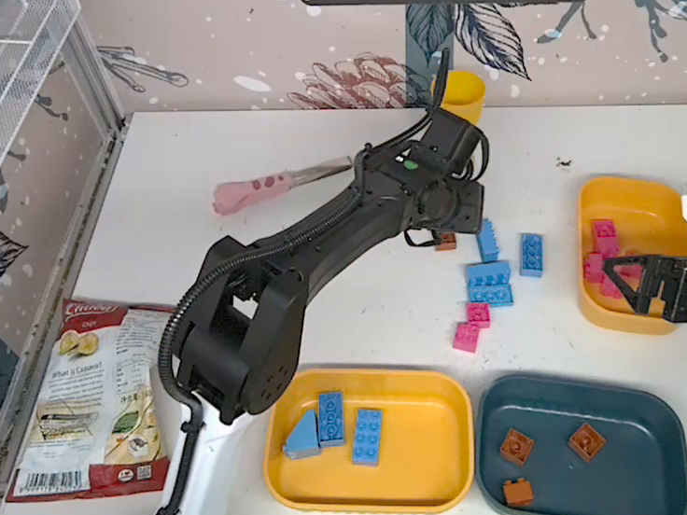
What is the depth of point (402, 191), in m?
0.682
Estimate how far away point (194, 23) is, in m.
1.146
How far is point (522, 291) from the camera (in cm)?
99.9
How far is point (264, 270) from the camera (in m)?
0.571
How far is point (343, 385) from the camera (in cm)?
88.4
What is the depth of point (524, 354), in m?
0.944
